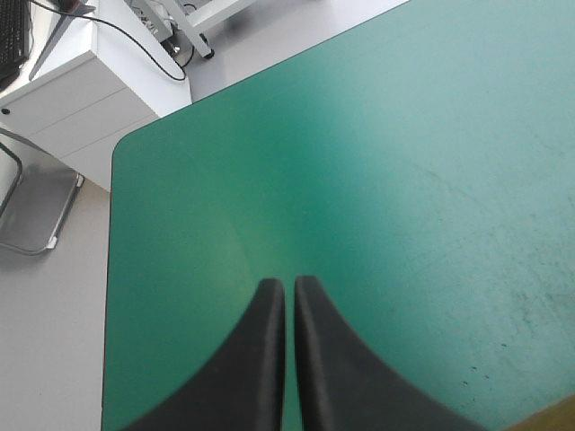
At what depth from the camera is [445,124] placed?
1.526ft

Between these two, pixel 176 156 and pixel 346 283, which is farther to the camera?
pixel 176 156

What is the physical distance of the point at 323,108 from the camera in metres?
0.537

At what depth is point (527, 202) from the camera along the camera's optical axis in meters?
0.398

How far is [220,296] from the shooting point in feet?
1.546

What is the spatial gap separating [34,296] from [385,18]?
1.878 meters

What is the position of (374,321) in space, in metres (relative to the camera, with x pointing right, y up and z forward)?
(0.081, -0.115, 0.400)

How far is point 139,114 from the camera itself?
5.086ft

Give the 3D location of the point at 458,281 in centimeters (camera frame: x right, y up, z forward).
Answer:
(15.2, -7.7, 39.0)

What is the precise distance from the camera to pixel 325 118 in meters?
0.529

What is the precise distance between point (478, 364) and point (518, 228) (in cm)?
12.2

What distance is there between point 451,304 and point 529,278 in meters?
0.066

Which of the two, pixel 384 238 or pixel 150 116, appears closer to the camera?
pixel 384 238

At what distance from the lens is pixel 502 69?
1.539ft

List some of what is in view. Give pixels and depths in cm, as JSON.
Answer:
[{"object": "teal-green cover", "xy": [404, 179], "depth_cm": 45.3}]

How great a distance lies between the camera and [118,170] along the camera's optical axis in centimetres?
62.8

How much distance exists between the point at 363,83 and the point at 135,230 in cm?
33.5

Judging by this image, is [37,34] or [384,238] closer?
[384,238]
